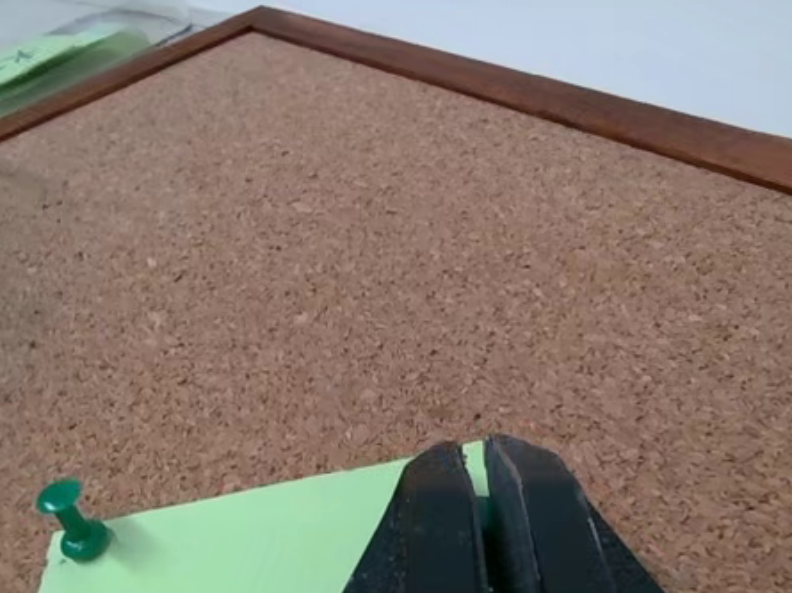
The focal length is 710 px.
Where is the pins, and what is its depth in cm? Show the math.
Position in the image: (68, 517)
Edge pixels: (50, 483), (97, 559)
Span in pixels = √((97 - 50)² + (559 - 483)²) = 89 px
True span ≈ 1.5 cm
Distance from the camera = focal length · true span / span in pixels = 710 · 1.5 / 89 = 12.0 cm
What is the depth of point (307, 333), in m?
0.147
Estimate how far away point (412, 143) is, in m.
0.199
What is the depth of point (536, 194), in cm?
17.0
